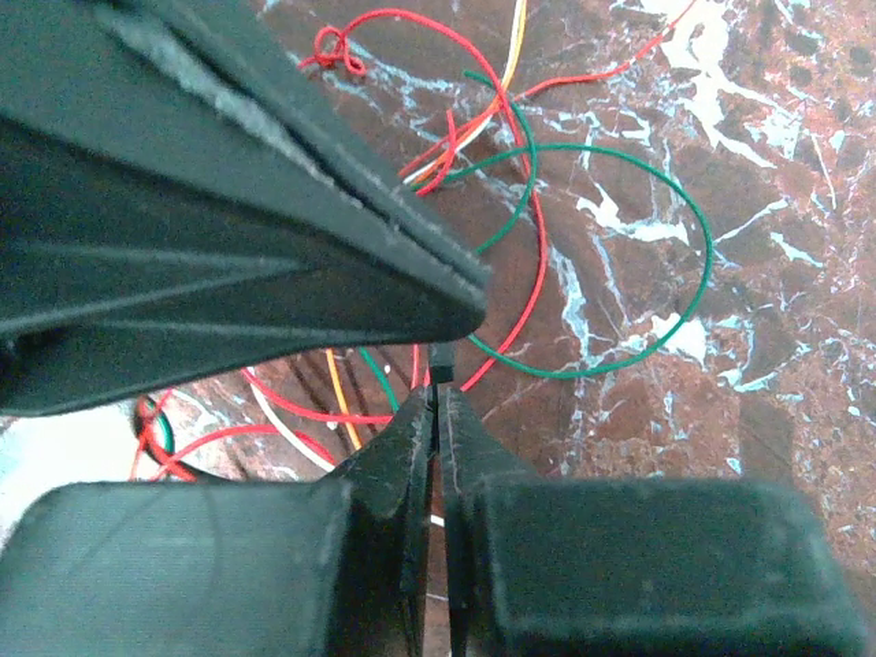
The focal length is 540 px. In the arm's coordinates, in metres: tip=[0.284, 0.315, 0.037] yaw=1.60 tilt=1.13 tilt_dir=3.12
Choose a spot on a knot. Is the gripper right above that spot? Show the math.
Knot: pixel (330, 44)
Spot straight below the gripper: (421, 397)
Gap right in the image ≈ -0.034 m
Gap up in the image ≈ 0.134 m
Image right, in the arm's axes = (cos(yaw), sin(yaw)) = (cos(1.60), sin(1.60)) = (-0.029, 1.000)
Image up, in the arm's axes = (-sin(yaw), cos(yaw)) = (-1.000, -0.029)
Move = gap right × image right + gap up × image up = -0.034 × (-0.029, 1.000) + 0.134 × (-1.000, -0.029) = (-0.133, -0.038) m
New position = tip + move = (0.284, 0.315) + (-0.133, -0.038) = (0.151, 0.277) m
Length of the move = √((-0.133)² + (-0.038)²) = 0.138 m
Lined up (within 0.02 m)? 0.138 ≥ 0.02, so no
